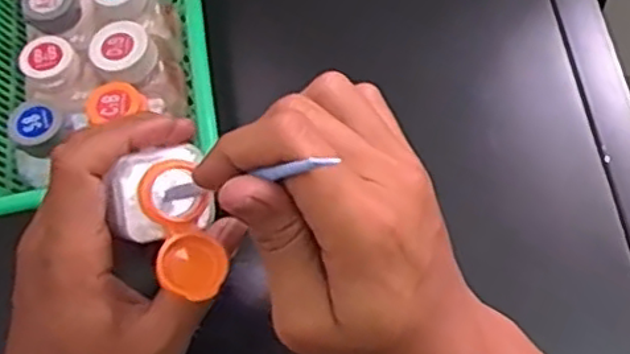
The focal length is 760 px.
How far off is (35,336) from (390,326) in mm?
167

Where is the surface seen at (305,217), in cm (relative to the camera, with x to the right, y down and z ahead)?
(-0.2, 1.5, 28.9)

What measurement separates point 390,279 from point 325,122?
0.211 ft

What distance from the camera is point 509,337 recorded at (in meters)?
0.33

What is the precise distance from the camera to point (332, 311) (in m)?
0.29

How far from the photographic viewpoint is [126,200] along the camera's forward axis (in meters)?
0.35

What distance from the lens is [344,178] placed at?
0.28m

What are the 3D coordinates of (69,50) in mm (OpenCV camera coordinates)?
(-141, -75, 459)

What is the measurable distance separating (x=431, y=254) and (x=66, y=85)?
0.26 meters

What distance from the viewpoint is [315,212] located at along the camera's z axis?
0.28 meters

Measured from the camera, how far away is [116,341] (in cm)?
35.7

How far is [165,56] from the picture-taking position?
49.2cm

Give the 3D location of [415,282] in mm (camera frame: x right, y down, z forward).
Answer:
(40, 40, 292)

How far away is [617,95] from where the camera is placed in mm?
470

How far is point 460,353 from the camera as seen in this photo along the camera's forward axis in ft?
1.01
